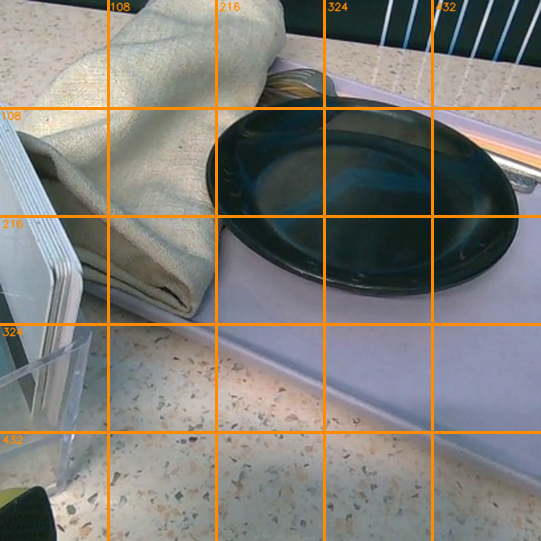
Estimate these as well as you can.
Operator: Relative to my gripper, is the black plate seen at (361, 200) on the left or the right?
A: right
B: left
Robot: A: right
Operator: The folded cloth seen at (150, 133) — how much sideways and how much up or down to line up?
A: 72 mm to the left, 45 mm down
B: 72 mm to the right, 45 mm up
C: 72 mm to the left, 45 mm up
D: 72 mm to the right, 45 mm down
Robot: C: 72 mm to the left, 45 mm up
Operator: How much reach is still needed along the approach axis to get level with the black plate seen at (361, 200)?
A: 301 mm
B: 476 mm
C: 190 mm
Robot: C: 190 mm
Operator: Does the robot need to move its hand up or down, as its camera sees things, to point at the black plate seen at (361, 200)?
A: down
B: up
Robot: B: up
